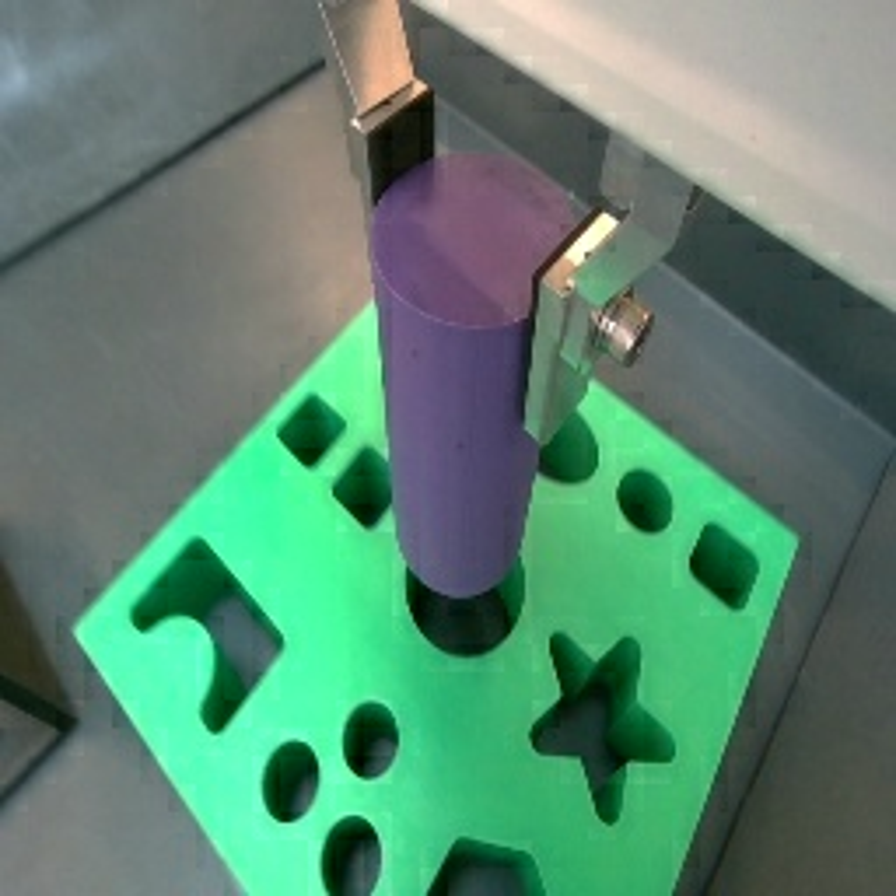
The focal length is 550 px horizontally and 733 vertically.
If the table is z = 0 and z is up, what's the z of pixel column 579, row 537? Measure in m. Its height is 0.050 m.
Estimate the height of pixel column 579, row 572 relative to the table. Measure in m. It's 0.050 m up.
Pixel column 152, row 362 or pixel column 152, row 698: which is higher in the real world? It's pixel column 152, row 698.
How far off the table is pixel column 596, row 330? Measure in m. Its height is 0.193 m.
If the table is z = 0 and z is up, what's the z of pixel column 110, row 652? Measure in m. It's 0.050 m up.
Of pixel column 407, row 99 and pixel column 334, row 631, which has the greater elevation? Pixel column 407, row 99 is higher.
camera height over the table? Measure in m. It's 0.271 m up.
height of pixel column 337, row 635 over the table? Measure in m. It's 0.050 m up.
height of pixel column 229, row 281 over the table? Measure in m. Its height is 0.000 m.
